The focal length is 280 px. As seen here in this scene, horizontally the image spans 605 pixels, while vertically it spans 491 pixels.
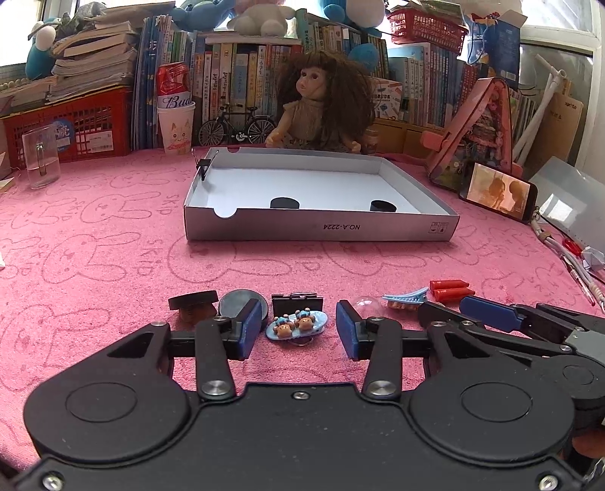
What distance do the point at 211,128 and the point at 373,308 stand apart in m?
0.517

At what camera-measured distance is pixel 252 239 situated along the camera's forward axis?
262 millimetres

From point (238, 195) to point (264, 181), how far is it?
0.066 metres

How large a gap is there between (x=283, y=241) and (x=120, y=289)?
15.4cm

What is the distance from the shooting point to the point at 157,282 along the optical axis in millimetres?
201

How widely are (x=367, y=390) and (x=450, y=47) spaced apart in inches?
33.12

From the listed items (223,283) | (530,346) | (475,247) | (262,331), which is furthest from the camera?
(475,247)

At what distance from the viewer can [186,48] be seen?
459 mm

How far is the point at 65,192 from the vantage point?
1.053 feet

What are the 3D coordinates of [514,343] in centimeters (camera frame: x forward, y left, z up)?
(9.7, -10.0, -4.9)

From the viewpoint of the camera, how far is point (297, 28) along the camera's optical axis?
516 mm

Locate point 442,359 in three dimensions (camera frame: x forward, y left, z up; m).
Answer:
(0.069, -0.041, -0.035)

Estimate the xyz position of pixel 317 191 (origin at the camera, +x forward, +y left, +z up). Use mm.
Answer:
(392, -24, 66)

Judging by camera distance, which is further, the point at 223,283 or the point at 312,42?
the point at 312,42

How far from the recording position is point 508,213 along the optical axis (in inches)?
16.79

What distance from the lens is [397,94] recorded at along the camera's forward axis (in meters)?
0.579

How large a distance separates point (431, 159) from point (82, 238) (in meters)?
0.610

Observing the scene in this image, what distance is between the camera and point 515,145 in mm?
585

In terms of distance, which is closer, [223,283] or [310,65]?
[223,283]

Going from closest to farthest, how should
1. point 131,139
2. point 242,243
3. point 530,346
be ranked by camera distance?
1. point 530,346
2. point 242,243
3. point 131,139

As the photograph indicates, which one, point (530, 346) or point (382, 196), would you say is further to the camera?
point (382, 196)

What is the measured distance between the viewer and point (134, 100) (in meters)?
0.465

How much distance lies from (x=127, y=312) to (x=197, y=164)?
0.743ft
